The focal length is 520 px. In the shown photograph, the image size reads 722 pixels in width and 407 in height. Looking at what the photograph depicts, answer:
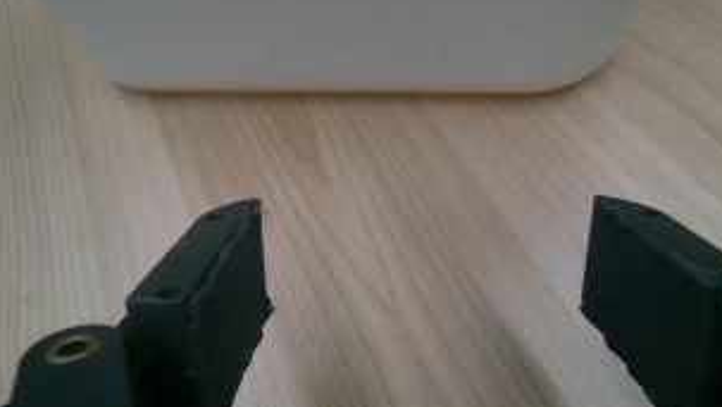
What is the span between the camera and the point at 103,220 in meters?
0.179

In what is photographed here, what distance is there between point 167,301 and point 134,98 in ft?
0.535

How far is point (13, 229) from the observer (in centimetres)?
18.1

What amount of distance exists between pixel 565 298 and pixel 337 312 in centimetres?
6.6

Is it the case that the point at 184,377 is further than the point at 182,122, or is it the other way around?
the point at 182,122

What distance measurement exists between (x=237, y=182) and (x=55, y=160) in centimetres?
7.2

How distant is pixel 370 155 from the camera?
18.0cm

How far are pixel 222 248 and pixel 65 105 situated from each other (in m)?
0.167

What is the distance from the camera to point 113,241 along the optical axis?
0.174 m

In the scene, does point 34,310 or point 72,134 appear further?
point 72,134

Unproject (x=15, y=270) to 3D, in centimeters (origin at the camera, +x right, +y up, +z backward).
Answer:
(-11.3, -2.2, -17.3)

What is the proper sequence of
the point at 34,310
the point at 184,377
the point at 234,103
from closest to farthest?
the point at 184,377 → the point at 34,310 → the point at 234,103

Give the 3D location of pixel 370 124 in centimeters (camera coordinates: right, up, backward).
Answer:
(0.4, 2.8, -18.7)

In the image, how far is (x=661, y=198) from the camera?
0.516ft

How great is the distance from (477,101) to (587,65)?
0.038m

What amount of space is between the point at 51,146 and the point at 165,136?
0.045 m

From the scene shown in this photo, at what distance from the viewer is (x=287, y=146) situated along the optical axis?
186mm

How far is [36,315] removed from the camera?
0.164m

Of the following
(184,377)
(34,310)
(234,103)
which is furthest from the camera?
(234,103)

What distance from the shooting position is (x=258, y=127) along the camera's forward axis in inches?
7.57

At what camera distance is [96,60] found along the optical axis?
0.188 meters

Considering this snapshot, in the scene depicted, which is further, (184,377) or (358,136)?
(358,136)

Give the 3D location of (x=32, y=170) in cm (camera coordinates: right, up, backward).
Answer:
(-12.1, 1.2, -19.4)
